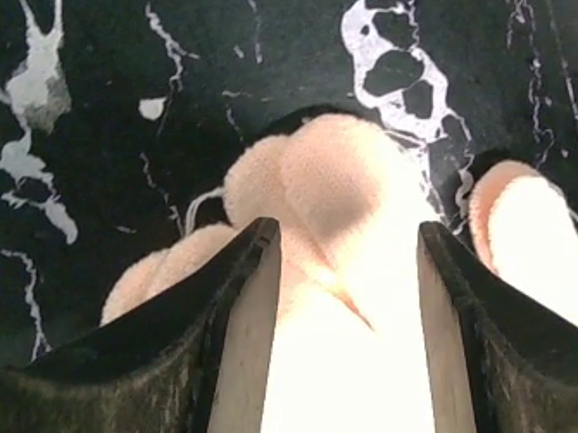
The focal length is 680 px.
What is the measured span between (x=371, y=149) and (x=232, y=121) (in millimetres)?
35

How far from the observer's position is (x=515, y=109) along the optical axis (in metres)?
0.188

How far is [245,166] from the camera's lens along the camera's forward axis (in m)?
0.167

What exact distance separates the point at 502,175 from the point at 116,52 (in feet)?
0.346

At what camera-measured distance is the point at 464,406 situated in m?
0.087

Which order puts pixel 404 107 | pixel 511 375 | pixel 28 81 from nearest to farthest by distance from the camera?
pixel 511 375, pixel 28 81, pixel 404 107

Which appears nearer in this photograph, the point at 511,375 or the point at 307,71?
the point at 511,375

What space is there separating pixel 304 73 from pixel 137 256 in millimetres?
60

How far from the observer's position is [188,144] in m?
0.165

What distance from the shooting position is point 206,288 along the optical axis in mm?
104

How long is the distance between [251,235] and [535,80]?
0.342 ft

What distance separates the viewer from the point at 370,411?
181 mm

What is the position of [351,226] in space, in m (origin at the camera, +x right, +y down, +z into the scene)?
(0.015, 0.002, 0.165)

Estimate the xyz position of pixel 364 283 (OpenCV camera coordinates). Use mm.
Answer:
(19, 16, 169)

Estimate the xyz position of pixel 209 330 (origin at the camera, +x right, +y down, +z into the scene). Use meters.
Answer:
(-0.010, 0.014, 0.089)

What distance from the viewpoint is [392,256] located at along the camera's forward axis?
17.0 centimetres

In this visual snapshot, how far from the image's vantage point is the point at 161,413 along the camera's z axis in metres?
0.065

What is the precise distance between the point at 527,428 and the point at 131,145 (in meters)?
0.124

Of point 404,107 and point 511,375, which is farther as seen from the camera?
point 404,107

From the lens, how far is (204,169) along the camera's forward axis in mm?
167

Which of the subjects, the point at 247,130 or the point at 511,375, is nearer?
the point at 511,375

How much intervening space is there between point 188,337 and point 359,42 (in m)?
0.108

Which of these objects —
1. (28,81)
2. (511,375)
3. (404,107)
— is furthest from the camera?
(404,107)
